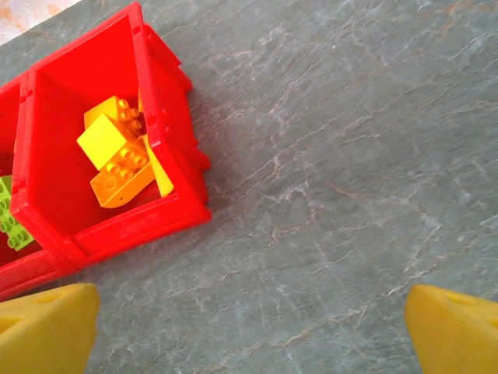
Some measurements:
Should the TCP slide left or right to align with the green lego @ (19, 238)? left
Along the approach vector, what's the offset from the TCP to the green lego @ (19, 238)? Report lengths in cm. 14.7 centimetres
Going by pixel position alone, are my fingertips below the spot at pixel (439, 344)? no
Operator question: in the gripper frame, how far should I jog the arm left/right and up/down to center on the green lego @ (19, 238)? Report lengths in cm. left 20.3 centimetres / down 8.4 centimetres
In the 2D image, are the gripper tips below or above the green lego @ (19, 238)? below
